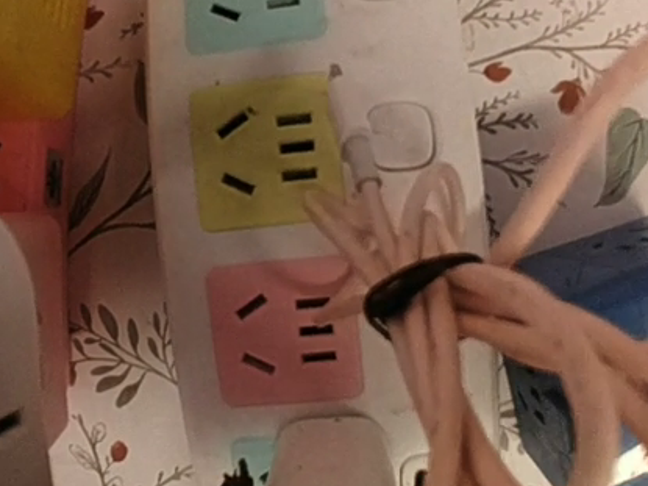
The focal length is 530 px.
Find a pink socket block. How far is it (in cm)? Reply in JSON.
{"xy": [277, 355], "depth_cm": 12.1}
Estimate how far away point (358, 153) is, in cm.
11.9
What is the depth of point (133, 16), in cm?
14.9
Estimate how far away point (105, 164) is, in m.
0.15
